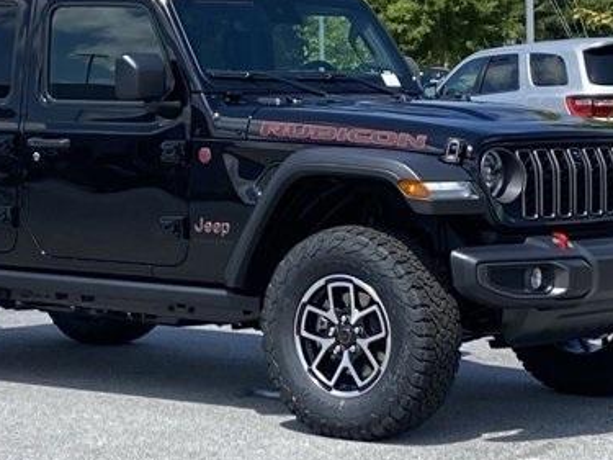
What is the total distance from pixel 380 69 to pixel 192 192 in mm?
1451

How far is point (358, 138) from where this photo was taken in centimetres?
783

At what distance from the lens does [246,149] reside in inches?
323

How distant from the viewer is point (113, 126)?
28.3 ft

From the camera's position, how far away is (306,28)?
9200 millimetres

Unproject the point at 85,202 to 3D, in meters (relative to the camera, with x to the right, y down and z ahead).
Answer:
(-1.01, -0.13, 8.72)

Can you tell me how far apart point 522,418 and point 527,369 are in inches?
30.9

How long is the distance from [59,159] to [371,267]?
73.3 inches

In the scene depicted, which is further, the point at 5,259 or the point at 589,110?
the point at 589,110

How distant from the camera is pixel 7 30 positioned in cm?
920

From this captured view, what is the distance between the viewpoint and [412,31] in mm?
49508

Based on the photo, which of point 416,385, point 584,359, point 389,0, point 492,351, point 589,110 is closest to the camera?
point 416,385

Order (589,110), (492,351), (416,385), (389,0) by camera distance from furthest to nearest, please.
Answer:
1. (389,0)
2. (589,110)
3. (492,351)
4. (416,385)

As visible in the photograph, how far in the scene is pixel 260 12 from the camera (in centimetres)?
904

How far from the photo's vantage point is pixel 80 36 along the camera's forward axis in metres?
8.96

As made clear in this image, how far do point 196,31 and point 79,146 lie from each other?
75cm

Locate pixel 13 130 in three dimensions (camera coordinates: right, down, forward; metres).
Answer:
(-1.39, -0.47, 9.00)

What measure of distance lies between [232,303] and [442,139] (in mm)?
1276

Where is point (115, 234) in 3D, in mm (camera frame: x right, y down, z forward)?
(-866, 22, 8625)

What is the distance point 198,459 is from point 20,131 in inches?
87.6

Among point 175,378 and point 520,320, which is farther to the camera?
point 175,378

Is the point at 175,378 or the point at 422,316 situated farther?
the point at 175,378

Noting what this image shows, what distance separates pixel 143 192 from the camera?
8525 mm
